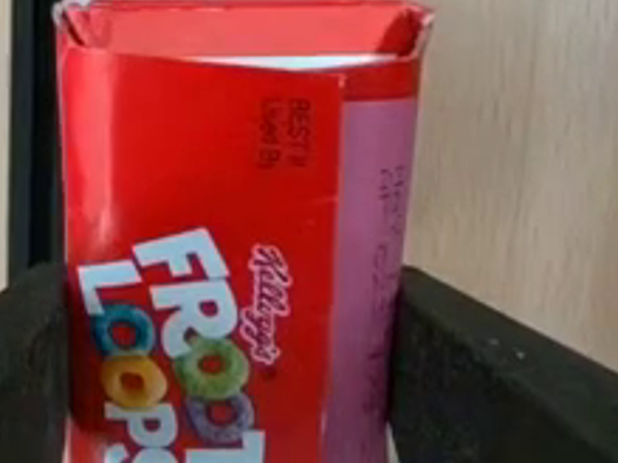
> From the camera's point of view, is the spot at column 571, row 439 or the spot at column 249, row 436 farther away?
Options: the spot at column 249, row 436 | the spot at column 571, row 439
the spot at column 249, row 436
> The spot at column 334, row 382 and the spot at column 40, row 170: distance?
Options: 2.1 cm | 15.2 cm | 4.1 cm | 7.9 cm
15.2 cm
> Tell me how far into the scene the spot at column 40, row 170 sits, measured from the camera.
Options: 16.0 cm | 11.2 cm | 22.9 cm
22.9 cm
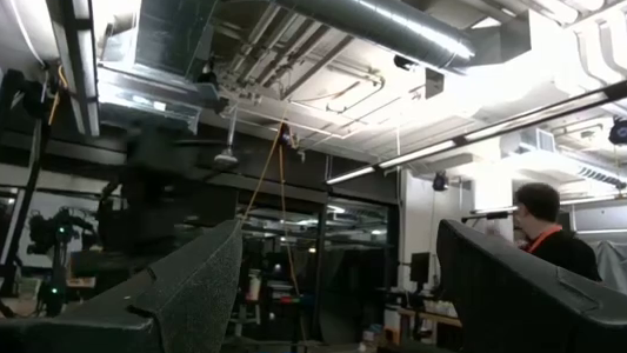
> From the camera's point of view, is the spot at column 312, row 71 or the spot at column 472, row 299 farther away?
Options: the spot at column 472, row 299 | the spot at column 312, row 71
the spot at column 312, row 71
> The spot at column 438, row 204 and the spot at column 206, row 100: distance?
Options: 326.6 cm | 104.3 cm | 578.0 cm | 184.6 cm
326.6 cm
> Tell me how far into the scene the spot at column 364, row 79 sits, measured from the camera.
Options: 558.4 cm | 366.6 cm
366.6 cm
